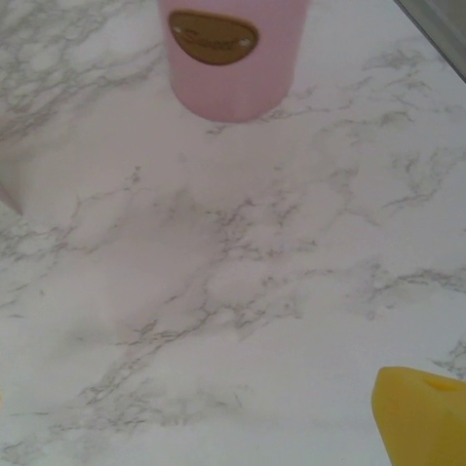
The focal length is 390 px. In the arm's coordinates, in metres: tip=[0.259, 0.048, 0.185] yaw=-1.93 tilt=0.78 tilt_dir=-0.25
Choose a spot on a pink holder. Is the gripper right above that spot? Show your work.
Pink holder: pixel (232, 49)
Going straight down, the gripper lands at: (215, 379)
Error right in the picture ~ 0.019 m
Error up in the picture ~ 0.191 m
Picture right, in the arm's axes = (cos(yaw), sin(yaw)) = (cos(-1.93), sin(-1.93)) = (-0.352, -0.936)
Picture up, in the arm's axes = (-sin(yaw), cos(yaw)) = (0.936, -0.352)
Move = error right * picture right + error up * picture up = 0.019 * (-0.352, -0.936) + 0.191 * (0.936, -0.352) = (0.172, -0.085) m
New position = tip + move = (0.259, 0.048) + (0.172, -0.085) = (0.431, -0.037) m
Length of the move = sqrt(0.172**2 + (-0.085)**2) = 0.192 m
Lined up (within 0.02 m)? 0.192 >= 0.02, so no
